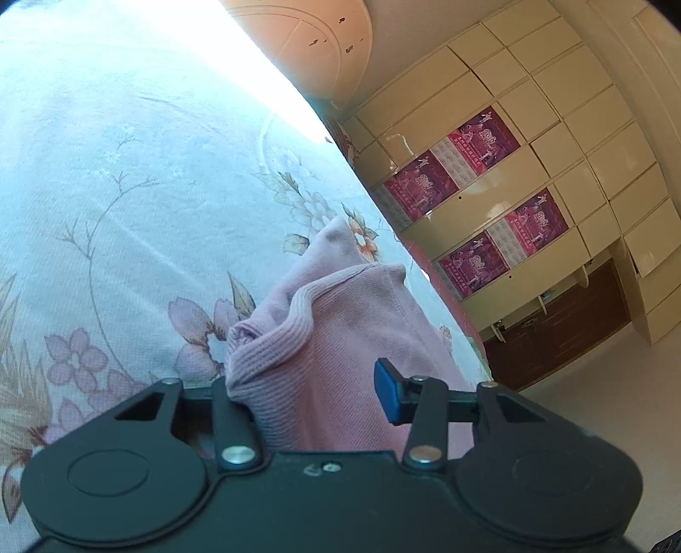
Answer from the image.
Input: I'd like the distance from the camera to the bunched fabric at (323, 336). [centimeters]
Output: Approx. 17.1 cm
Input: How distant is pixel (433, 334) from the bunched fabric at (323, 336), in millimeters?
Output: Approx. 182 mm
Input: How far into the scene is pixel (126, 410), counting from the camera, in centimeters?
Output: Approx. 7.4 cm
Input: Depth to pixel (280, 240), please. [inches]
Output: Approx. 8.3 in
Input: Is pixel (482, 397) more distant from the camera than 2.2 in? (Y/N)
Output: Y
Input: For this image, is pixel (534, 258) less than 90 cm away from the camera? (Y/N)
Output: N
